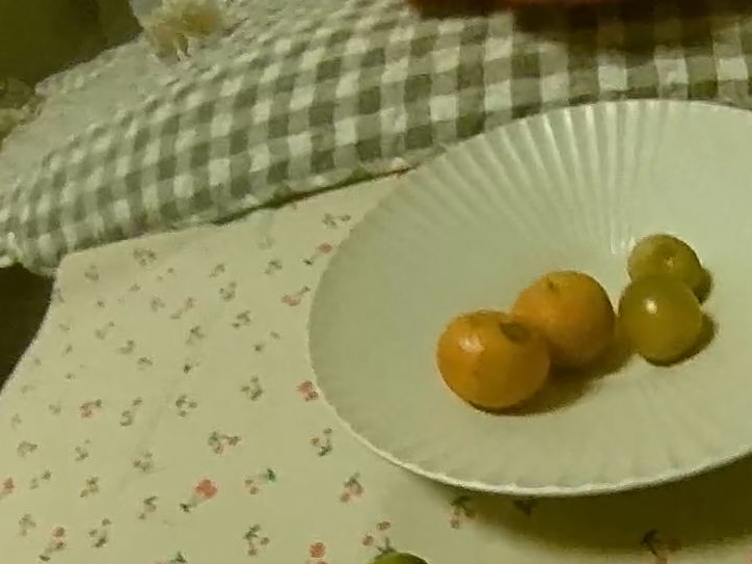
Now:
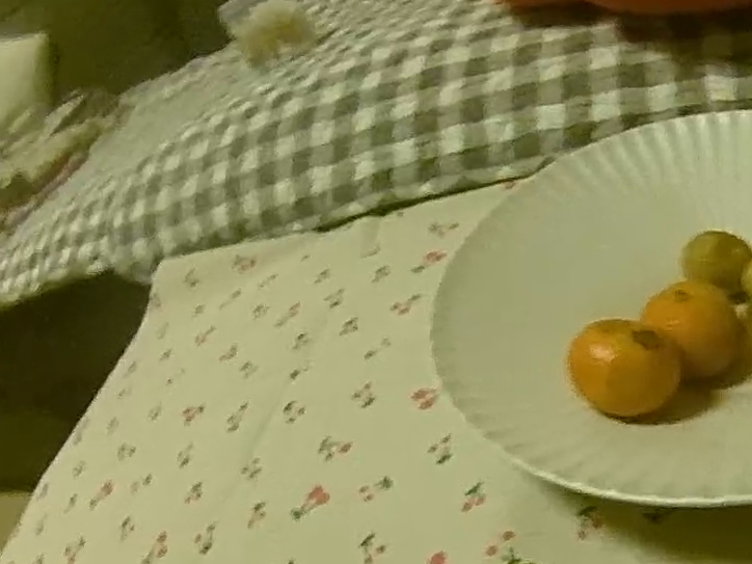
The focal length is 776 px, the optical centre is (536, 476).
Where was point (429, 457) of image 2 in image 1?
[312, 449]
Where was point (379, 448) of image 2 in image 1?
[264, 440]
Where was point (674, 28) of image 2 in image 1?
[569, 18]
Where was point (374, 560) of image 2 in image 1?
[258, 551]
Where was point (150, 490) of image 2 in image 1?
[49, 486]
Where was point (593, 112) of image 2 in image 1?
[485, 103]
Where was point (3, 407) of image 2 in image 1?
out of view
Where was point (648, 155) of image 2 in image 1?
[534, 145]
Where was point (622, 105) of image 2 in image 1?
[514, 96]
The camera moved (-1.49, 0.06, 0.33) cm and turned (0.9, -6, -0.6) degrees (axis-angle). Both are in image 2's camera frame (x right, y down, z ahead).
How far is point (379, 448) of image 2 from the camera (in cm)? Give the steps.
Same point in image 1: (264, 440)
Lens distortion: too large to triangulate
Depth ≈ 31.6 cm
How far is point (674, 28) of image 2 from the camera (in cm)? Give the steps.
Same point in image 1: (569, 18)
Lens distortion: too large to triangulate
Depth ≈ 37.2 cm
